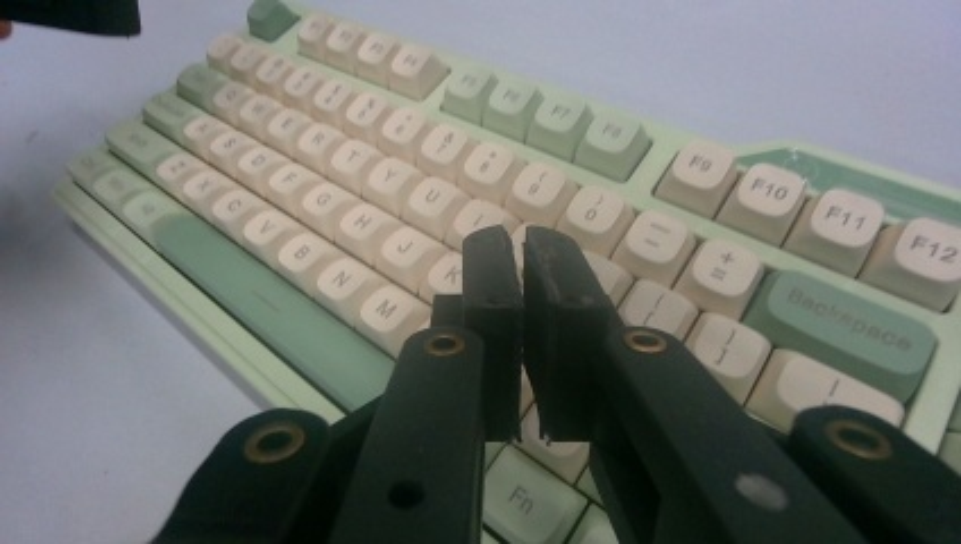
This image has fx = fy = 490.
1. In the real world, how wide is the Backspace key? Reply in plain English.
Something like 1.7 cm.
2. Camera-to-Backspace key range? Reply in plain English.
Roughly 11.3 cm.
